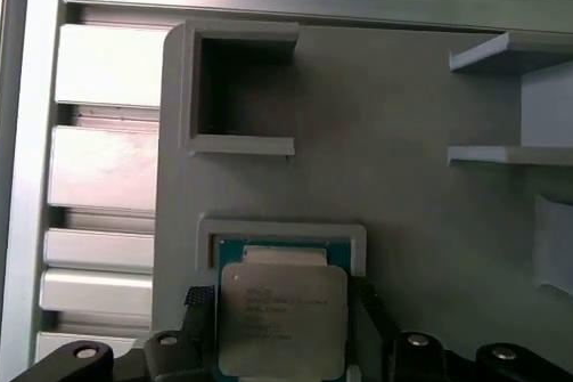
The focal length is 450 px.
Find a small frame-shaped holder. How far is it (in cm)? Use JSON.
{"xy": [569, 74], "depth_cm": 14.2}
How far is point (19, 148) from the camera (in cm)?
17.5
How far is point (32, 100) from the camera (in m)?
0.175
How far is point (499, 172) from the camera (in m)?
0.167
